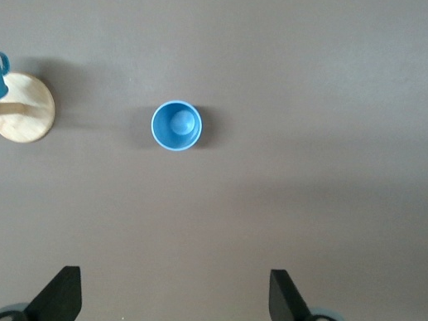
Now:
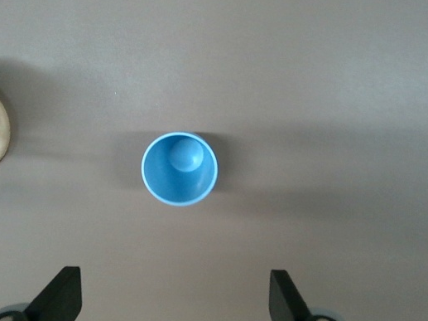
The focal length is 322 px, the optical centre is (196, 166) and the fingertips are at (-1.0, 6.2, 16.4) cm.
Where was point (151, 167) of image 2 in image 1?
[157, 127]
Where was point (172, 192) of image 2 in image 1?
[171, 141]
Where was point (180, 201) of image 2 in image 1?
[177, 148]
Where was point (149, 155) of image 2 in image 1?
[156, 118]
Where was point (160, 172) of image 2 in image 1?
[163, 132]
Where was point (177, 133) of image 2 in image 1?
[175, 101]
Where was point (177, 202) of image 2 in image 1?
[175, 148]
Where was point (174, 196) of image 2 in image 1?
[172, 144]
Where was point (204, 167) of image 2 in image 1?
[195, 129]
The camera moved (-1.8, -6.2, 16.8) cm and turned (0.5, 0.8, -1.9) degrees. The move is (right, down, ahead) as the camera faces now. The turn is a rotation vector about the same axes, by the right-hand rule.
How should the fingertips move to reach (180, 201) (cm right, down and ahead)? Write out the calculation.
In image 1: (177, 148)
Lens distortion: small
Without the rotation = (177, 148) rotated by (-0.5, -0.8, 1.9) degrees = (173, 150)
Shift in y = 150 - 201 = -51 px
Pixels from centre = 150 - 166 = -16 px
Depth = (focal length * move down - pixels from centre * move ahead) / shift = (322 * (-6.2) - (-16) * 16.8) / (-51) = (-1996.4 - (-268.8)) / (-51) = -1727.6 / (-51) = 33.9 cm
Right of the camera = (x - centre x) * depth / focal length = (180 - 196) * 33.9 / 322 = -1.7 cm
Down from the camera = (y - centre y) * depth / focal length = (201 - 166) * 33.9 / 322 = 3.7 cm
Offset = (right, down, depth) - fingertips = (-1.7, 3.7, 33.9) - (-1.0, 6.2, 16.4) = (-0.7, -2.5, 17.5) cm
Would closing now pinch that exact spot? no
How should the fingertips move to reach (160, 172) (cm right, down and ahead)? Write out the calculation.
In image 1: (163, 132)
Lens distortion: small
Without the rotation = (163, 132) rotated by (-0.5, -0.8, 1.9) degrees = (160, 134)
Shift in y = 134 - 172 = -38 px
Pixels from centre = 134 - 166 = -32 px
Depth = (focal length * move down - pixels from centre * move ahead) / shift = (322 * (-6.2) - (-32) * 16.8) / (-38) = (-1996.4 - (-537.6)) / (-38) = -1458.8 / (-38) = 38.4 cm
Right of the camera = (x - centre x) * depth / focal length = (160 - 196) * 38.4 / 322 = -4.3 cm
Down from the camera = (y - centre y) * depth / focal length = (172 - 166) * 38.4 / 322 = 0.7 cm
Offset = (right, down, depth) - fingertips = (-4.3, 0.7, 38.4) - (-1.0, 6.2, 16.4) = (-3.3, -5.5, 22.0) cm
Would closing now pinch that exact spot? no
